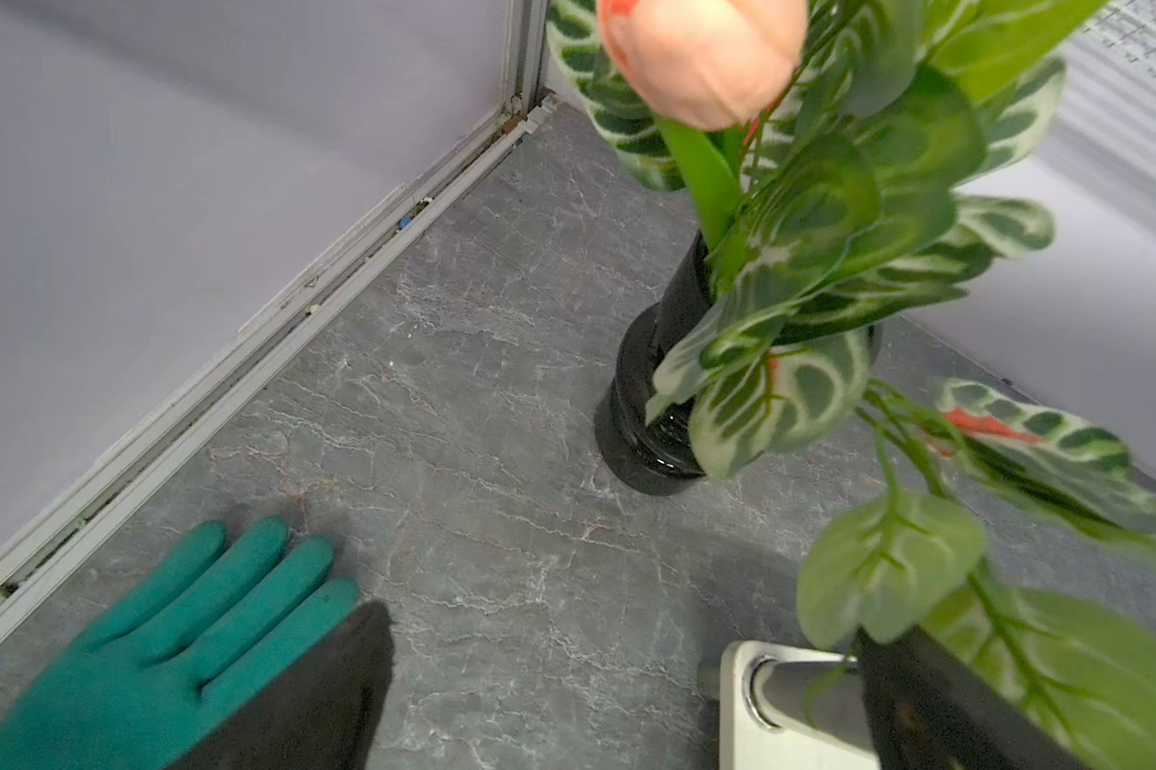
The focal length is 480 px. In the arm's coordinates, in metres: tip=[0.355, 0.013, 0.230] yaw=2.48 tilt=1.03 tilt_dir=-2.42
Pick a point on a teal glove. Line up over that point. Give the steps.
Teal glove: pixel (149, 659)
Spot straight below the gripper: (502, 649)
Error right in the picture ≈ -0.157 m
Error up in the picture ≈ -0.005 m
Picture right, in the arm's axes = (cos(yaw), sin(yaw)) = (cos(2.48), sin(2.48)) = (-0.789, 0.614)
Picture up, in the arm's axes = (-sin(yaw), cos(yaw)) = (-0.614, -0.789)
Move = error right · picture right + error up · picture up = -0.157 · (-0.789, 0.614) + (-0.005) · (-0.614, -0.789) = (0.127, -0.092) m
Target = tip + move = (0.355, 0.013) + (0.127, -0.092) = (0.482, -0.079) m
Length of the move = √(0.127² + (-0.092)²) = 0.157 m
Lined up before the move (within 0.02 m)? 0.157 ≥ 0.02, so no
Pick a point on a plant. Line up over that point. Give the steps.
Plant: pixel (809, 234)
Spot straight below the gripper: (502, 649)
Error right in the picture ≈ 0.032 m
Error up in the picture ≈ 0.069 m
Picture right, in the arm's axes = (cos(yaw), sin(yaw)) = (cos(2.48), sin(2.48)) = (-0.789, 0.614)
Picture up, in the arm's axes = (-sin(yaw), cos(yaw)) = (-0.614, -0.789)
Move = error right · picture right + error up · picture up = 0.032 · (-0.789, 0.614) + 0.069 · (-0.614, -0.789) = (-0.068, -0.035) m
Target = tip + move = (0.355, 0.013) + (-0.068, -0.035) = (0.287, -0.022) m
Length of the move = √((-0.068)² + (-0.035)²) = 0.076 m
Lined up before the move (within 0.02 m)? 0.076 ≥ 0.02, so no
